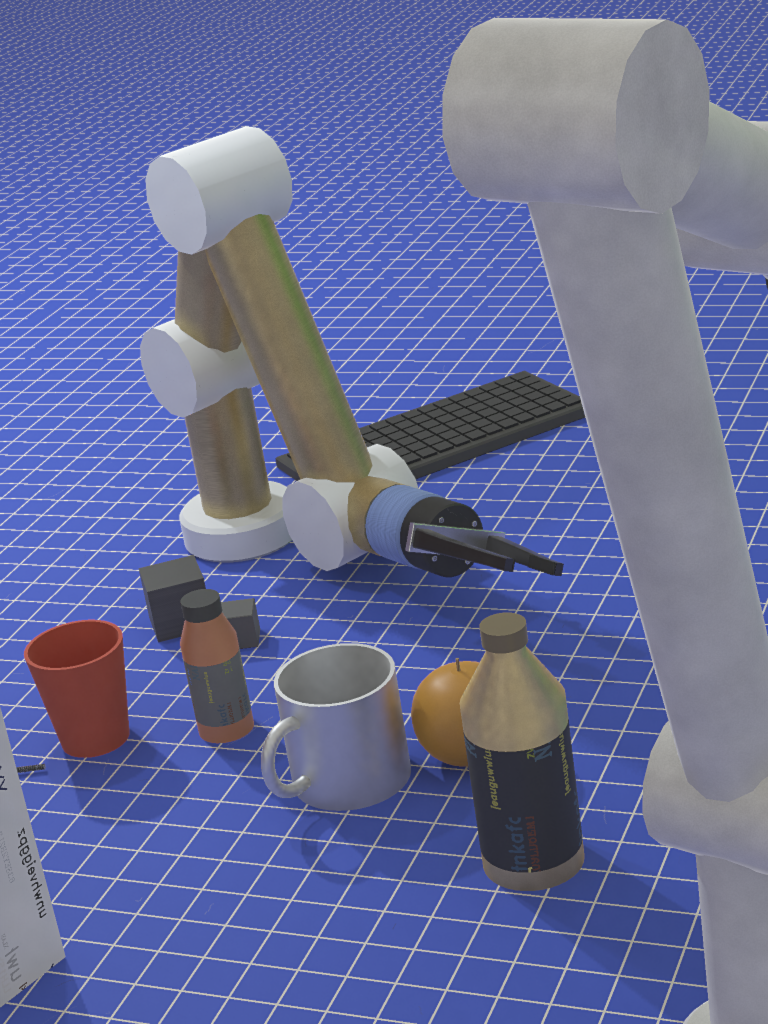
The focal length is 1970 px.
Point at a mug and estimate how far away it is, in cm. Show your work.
Pixel: (342, 736)
Opposite edges: (317, 648), (342, 810)
Apparent span = sqrt((342 - 317)**2 + (810 - 648)**2) = 164 px
Actual span ~ 12.2 cm
Distance from the camera = focal length * actual span / apparent span = 1970 * 12.2 / 164 = 146.5 cm
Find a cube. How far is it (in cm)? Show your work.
Pixel: (243, 621)
Opposite edges: (237, 600), (246, 647)
Apparent span = sqrt((246 - 237)**2 + (647 - 600)**2) = 48 px
Actual span ~ 4.1 cm
Distance from the camera = focal length * actual span / apparent span = 1970 * 4.1 / 48 = 168.3 cm
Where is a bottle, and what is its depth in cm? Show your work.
Pixel: (214, 669)
Opposite edges: (198, 590), (228, 741)
Apparent span = sqrt((228 - 198)**2 + (741 - 590)**2) = 154 px
Actual span ~ 12.2 cm
Distance from the camera = focal length * actual span / apparent span = 1970 * 12.2 / 154 = 156.1 cm
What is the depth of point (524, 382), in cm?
205.8
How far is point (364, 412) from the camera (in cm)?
209.1
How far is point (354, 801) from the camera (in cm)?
141.6
